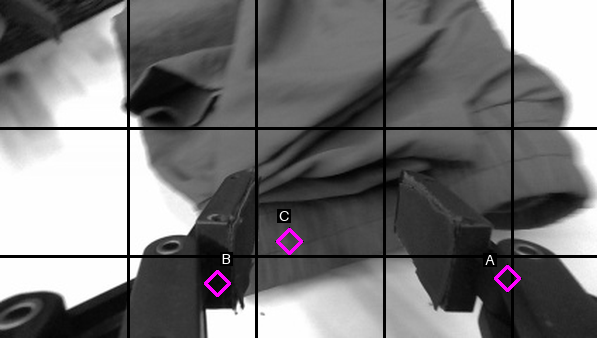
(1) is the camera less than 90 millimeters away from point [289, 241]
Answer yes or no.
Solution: no
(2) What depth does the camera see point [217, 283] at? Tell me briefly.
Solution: Looks like 71 millimeters.
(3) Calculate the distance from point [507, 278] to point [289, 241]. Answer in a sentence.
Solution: That's roughly 98 millimeters.
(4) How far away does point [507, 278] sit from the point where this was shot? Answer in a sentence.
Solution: It's roughly 59 millimeters from the lens.
